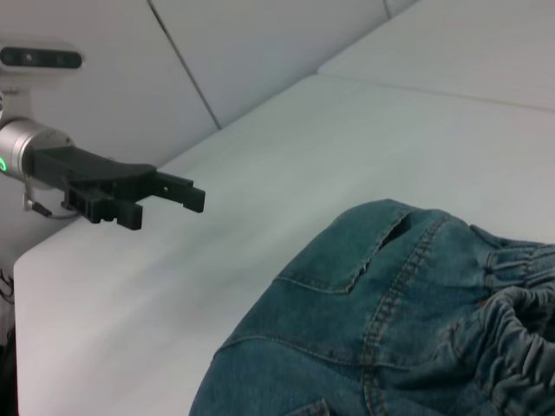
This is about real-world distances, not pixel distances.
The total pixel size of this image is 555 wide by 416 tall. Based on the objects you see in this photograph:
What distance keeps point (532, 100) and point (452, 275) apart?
28.7cm

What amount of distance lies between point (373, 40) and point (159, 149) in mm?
436

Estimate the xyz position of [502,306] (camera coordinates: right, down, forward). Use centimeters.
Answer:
(13.4, 5.9, 32.3)

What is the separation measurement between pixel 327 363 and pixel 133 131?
0.633 meters

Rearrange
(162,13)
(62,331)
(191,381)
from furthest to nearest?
(162,13)
(62,331)
(191,381)

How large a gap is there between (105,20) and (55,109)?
0.156 metres

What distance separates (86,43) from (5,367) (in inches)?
18.79

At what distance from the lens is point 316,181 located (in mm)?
629

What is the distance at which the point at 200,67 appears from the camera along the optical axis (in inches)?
35.07

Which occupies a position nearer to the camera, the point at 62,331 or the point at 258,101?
the point at 62,331

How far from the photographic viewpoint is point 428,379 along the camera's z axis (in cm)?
32.8

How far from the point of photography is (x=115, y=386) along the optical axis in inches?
18.90

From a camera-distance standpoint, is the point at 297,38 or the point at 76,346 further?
the point at 297,38

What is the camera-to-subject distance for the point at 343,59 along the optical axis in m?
0.954

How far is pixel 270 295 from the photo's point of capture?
17.11 inches

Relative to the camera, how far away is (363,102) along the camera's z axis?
2.488ft

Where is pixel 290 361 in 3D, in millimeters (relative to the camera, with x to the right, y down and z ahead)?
(6, 107, 370)

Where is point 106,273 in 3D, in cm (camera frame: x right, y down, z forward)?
(-22.5, 8.2, 67.2)

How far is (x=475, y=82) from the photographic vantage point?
658mm

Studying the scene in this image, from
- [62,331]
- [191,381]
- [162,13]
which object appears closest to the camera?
[191,381]

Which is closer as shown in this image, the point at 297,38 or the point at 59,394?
the point at 59,394

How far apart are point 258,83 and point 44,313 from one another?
525 millimetres

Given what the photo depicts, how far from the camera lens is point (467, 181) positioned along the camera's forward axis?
50.1 centimetres
